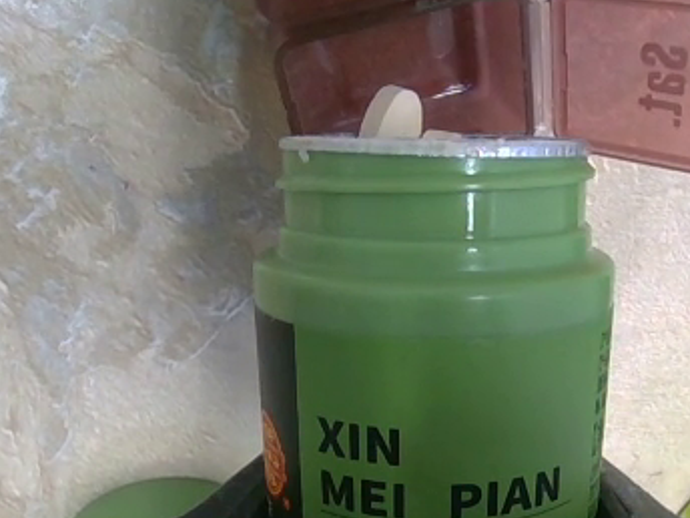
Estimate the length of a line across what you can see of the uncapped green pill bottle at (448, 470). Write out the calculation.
True span ≈ 4.3 cm
Opposite edges: (265, 470), (598, 470)
Span in the image = 598 - 265 = 333 px
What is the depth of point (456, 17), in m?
0.112
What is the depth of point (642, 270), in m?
0.186
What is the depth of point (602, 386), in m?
0.101
